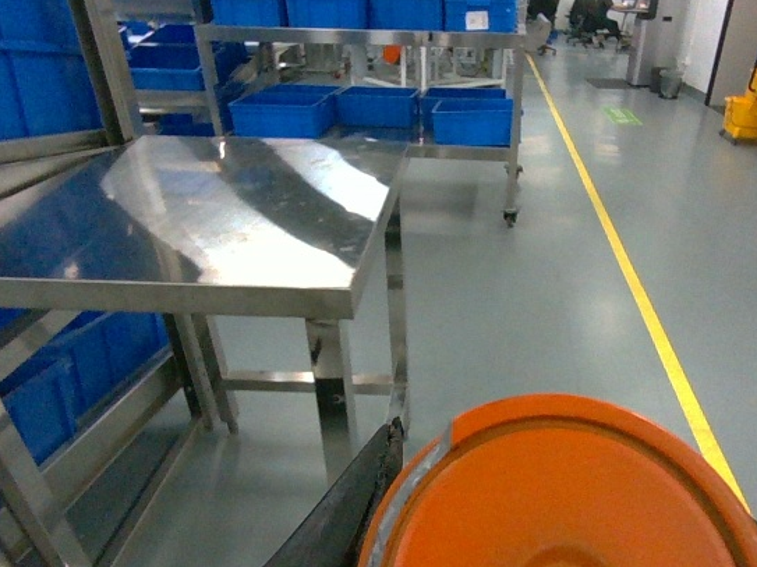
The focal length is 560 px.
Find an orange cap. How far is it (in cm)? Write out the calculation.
Pixel: (570, 538)
Edges: (375, 514), (749, 514)
Size in pixels = 749 − 375 = 374 px
Real size ≈ 4.4 cm
Distance from the camera = focal length × real size ÷ size in pixels = 560 × 4.4 ÷ 374 = 6.6 cm
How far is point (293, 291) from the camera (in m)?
0.600
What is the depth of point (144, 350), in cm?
134.3
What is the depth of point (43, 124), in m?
0.977
